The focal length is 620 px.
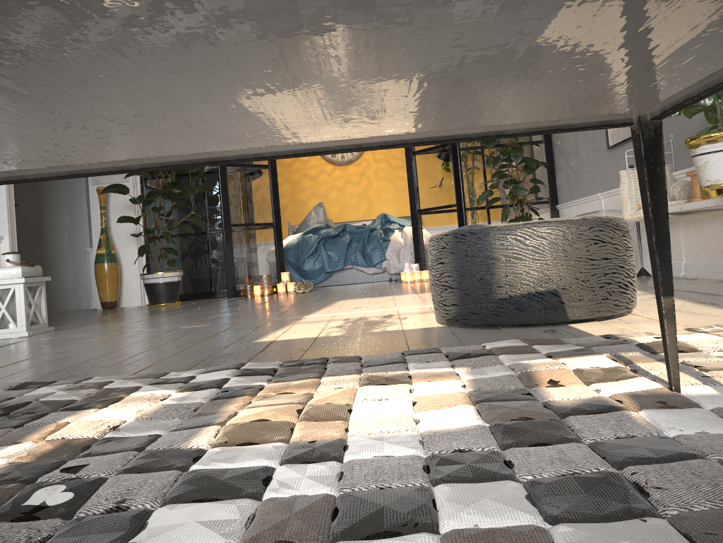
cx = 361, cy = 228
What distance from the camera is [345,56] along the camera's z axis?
1.85 ft

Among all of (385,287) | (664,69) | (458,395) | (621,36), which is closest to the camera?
(621,36)

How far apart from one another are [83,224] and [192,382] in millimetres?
5451

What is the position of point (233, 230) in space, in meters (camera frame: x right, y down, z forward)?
(-1.16, 0.01, 5.65)

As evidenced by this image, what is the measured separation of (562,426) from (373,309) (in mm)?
2348

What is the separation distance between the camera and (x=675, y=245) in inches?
144

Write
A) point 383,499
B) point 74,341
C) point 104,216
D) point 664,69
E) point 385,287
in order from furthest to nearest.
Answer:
point 104,216, point 385,287, point 74,341, point 664,69, point 383,499

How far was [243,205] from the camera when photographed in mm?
5754

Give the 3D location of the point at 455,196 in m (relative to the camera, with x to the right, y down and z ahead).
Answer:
(0.84, -0.28, 5.59)

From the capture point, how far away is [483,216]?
5969 millimetres

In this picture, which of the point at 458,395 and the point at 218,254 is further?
the point at 218,254

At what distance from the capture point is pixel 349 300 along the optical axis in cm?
400

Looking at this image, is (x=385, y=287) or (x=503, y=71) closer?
(x=503, y=71)

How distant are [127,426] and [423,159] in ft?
16.4

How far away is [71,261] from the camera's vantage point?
630 centimetres

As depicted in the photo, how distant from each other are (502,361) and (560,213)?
479 centimetres

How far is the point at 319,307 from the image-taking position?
370 centimetres

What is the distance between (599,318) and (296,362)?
1079 millimetres

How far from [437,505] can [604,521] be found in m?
0.16

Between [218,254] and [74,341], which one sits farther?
[218,254]

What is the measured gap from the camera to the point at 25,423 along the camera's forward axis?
1157 millimetres

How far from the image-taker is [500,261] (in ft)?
6.58

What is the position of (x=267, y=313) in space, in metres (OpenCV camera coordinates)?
(-0.54, 0.48, 3.55)
